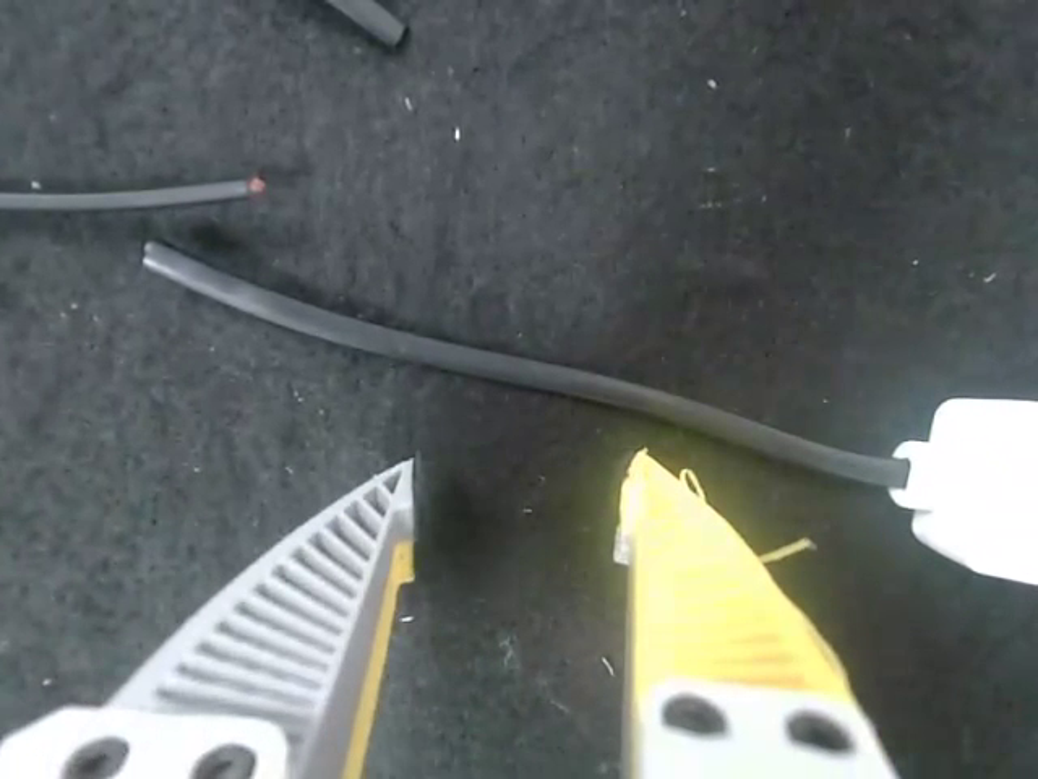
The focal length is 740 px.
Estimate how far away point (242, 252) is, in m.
0.126
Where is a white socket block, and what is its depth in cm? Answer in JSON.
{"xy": [983, 502], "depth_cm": 12.2}
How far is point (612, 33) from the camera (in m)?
0.126
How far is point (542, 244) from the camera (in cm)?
12.9
